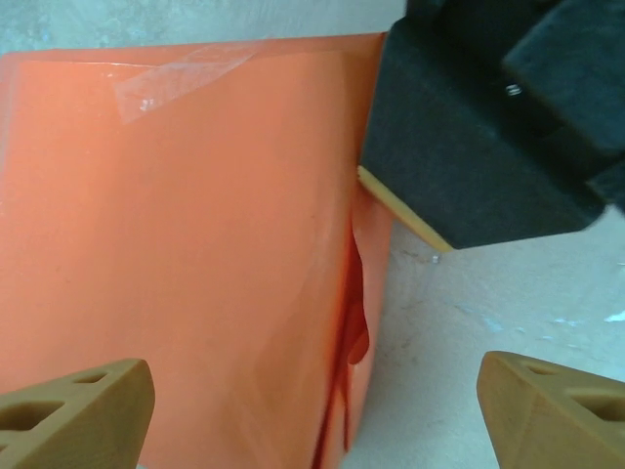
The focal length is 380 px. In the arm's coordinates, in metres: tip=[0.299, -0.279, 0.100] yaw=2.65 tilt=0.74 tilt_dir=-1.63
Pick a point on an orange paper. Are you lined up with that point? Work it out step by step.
Orange paper: pixel (191, 230)
Spot straight below the gripper: (330, 363)
Offset right in the image ≈ -0.044 m
Offset up in the image ≈ 0.040 m
Image right, in the arm's axes = (cos(yaw), sin(yaw)) = (cos(2.65), sin(2.65)) = (-0.882, 0.472)
Image up, in the arm's axes = (-sin(yaw), cos(yaw)) = (-0.472, -0.882)
Move = offset right × image right + offset up × image up = -0.044 × (-0.882, 0.472) + 0.040 × (-0.472, -0.882) = (0.020, -0.056) m
Target = tip + move = (0.299, -0.279) + (0.020, -0.056) = (0.319, -0.335) m
Length of the move = √(0.020² + (-0.056)²) = 0.059 m
Lined up (within 0.02 m)? 0.059 ≥ 0.02, so no
